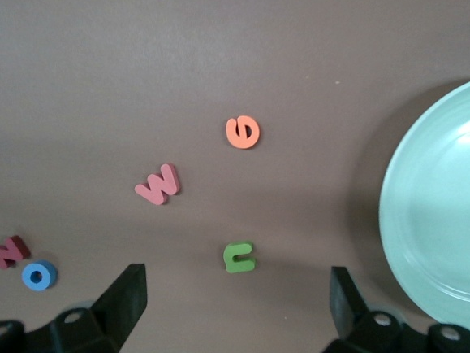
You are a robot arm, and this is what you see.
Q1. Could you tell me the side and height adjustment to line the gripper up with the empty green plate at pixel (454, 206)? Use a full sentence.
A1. Aligning the claw with the empty green plate at pixel (454, 206) in the tool frame takes 16.3 centimeters right and 1.4 centimeters up.

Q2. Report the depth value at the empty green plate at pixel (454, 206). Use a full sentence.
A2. The z-distance from the camera to the empty green plate at pixel (454, 206) is 24.4 centimeters.

